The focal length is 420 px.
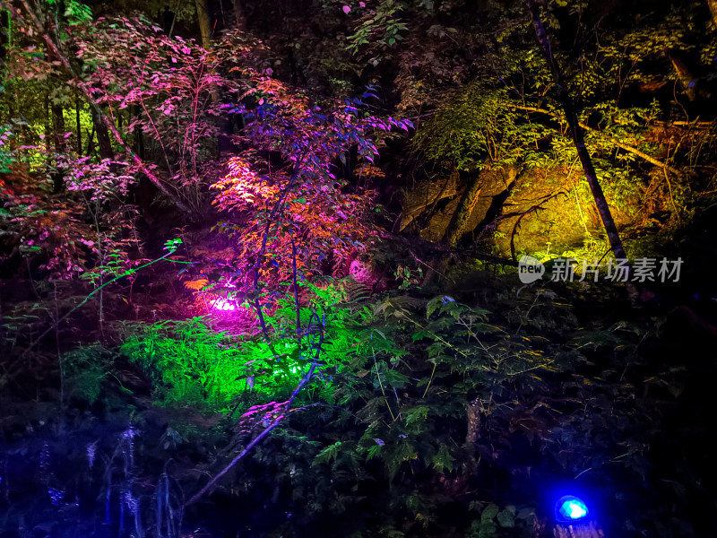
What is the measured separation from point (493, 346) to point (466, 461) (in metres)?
0.93

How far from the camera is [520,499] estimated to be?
125 inches

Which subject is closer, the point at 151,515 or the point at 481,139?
the point at 151,515

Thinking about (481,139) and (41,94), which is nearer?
(481,139)

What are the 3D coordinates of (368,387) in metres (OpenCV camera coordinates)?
(0.10, 1.20, 4.27)

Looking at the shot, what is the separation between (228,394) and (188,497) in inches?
52.6

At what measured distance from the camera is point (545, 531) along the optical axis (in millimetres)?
2906

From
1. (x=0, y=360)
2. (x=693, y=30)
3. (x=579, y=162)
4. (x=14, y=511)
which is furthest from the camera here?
(x=579, y=162)

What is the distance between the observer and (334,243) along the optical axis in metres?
4.40

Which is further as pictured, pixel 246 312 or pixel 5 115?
pixel 5 115

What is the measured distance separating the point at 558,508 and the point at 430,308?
64.9 inches

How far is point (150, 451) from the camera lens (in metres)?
3.30

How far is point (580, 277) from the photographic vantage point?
6.34 metres

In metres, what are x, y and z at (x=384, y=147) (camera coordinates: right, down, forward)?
(0.55, -2.61, 9.09)

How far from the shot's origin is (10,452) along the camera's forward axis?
10.4ft

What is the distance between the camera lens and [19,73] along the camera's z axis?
5.36 metres

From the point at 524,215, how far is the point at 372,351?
4955 mm

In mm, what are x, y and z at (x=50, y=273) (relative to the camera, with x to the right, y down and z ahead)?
(-5119, 67, 7031)

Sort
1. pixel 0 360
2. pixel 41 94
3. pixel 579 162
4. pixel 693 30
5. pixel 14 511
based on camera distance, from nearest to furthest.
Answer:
pixel 14 511, pixel 0 360, pixel 693 30, pixel 579 162, pixel 41 94

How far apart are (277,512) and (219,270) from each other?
2.05 meters

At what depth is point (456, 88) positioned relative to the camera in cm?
714

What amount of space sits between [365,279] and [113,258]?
13.6 ft

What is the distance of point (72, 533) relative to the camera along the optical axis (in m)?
2.83
